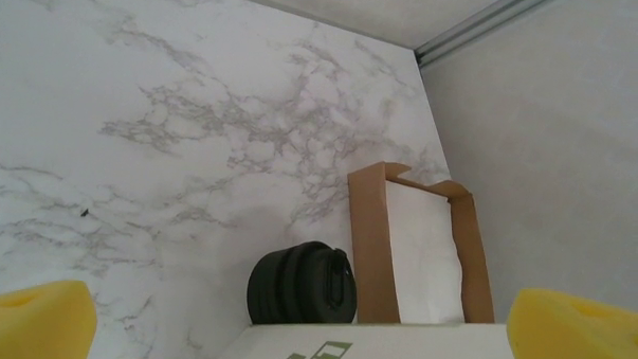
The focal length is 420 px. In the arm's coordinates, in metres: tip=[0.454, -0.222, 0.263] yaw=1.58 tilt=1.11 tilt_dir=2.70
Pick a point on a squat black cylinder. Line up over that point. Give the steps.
Squat black cylinder: at (303, 284)
Where the gripper would land: (48, 337)
Gap right in the picture ~ 0.163 m
Gap up in the picture ~ 0.047 m
Picture right, in the arm's axes = (cos(yaw), sin(yaw)) = (cos(1.58), sin(1.58)) = (-0.009, 1.000)
Picture up, in the arm's axes = (-sin(yaw), cos(yaw)) = (-1.000, -0.009)
Move = gap right * picture right + gap up * picture up = 0.163 * (-0.009, 1.000) + 0.047 * (-1.000, -0.009) = (-0.048, 0.163) m
New position = tip + move = (0.454, -0.222) + (-0.048, 0.163) = (0.406, -0.059) m
Distance to move = sqrt((-0.048)**2 + 0.163**2) = 0.170 m
Lined up already (within 0.02 m)? 0.170 >= 0.02, so no
